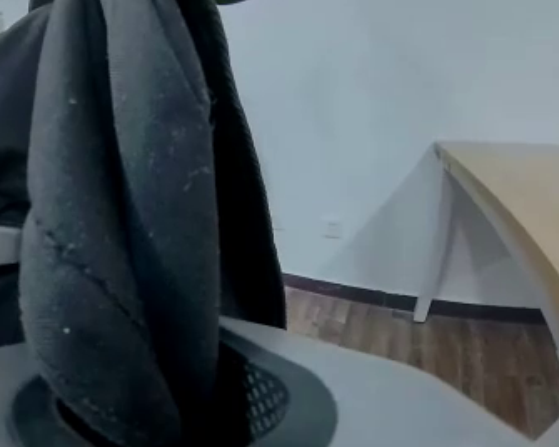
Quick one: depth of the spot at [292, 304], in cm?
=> 132.8 centimeters
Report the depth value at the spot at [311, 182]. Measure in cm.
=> 112.8 centimeters
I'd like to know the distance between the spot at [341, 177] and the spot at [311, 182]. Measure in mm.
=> 129 millimeters
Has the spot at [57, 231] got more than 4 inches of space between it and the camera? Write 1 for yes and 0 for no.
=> 0
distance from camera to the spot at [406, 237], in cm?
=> 108.5 centimeters
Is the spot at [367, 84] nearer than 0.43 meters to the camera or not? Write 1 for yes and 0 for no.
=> 0
